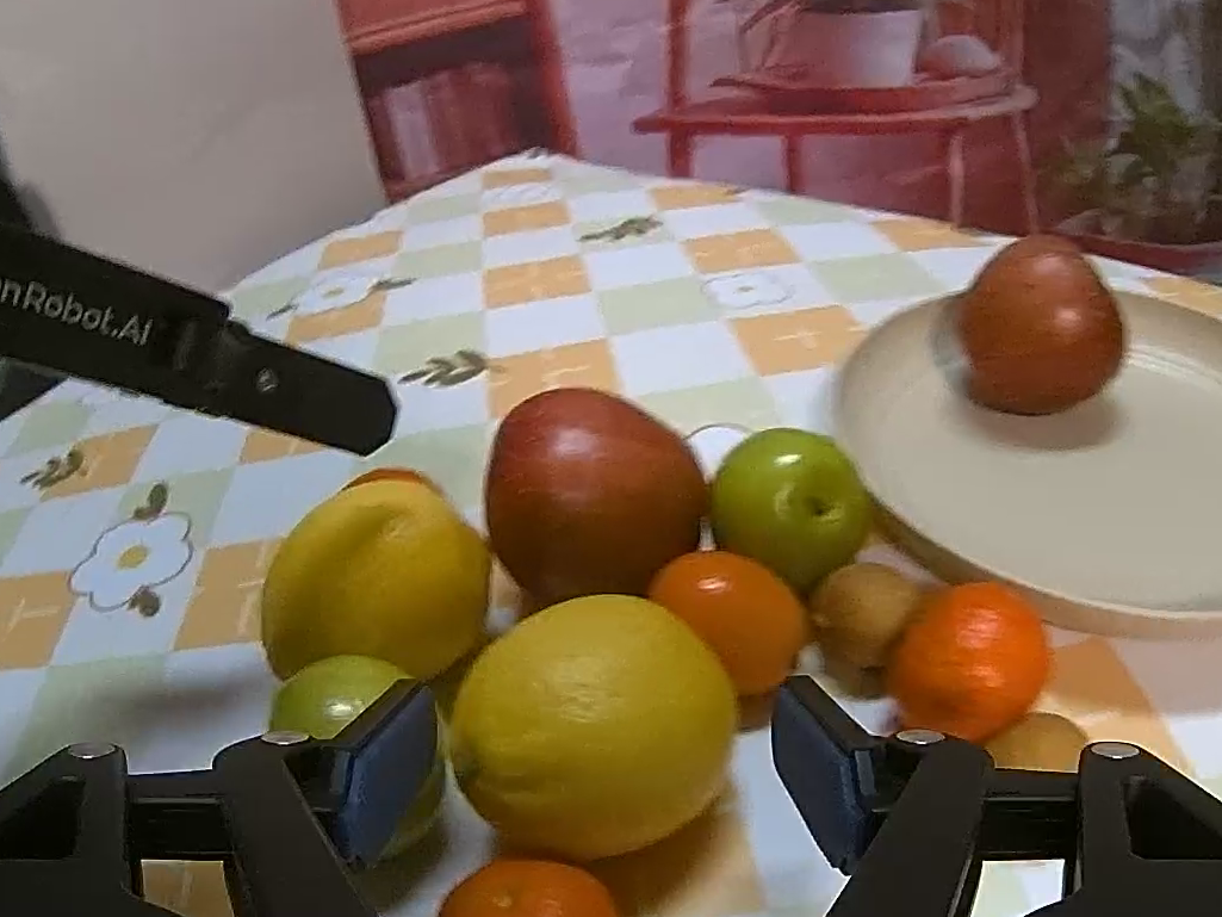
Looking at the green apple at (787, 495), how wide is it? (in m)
Around 0.04 meters, I'd say.
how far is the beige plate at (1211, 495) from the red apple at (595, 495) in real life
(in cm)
About 20 centimeters, straight-line.
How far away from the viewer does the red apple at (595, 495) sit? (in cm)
Depth: 22 centimeters.
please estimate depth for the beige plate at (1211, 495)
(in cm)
The depth is 25 centimeters.
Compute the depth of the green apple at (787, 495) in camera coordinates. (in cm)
I'd say 23 centimeters.
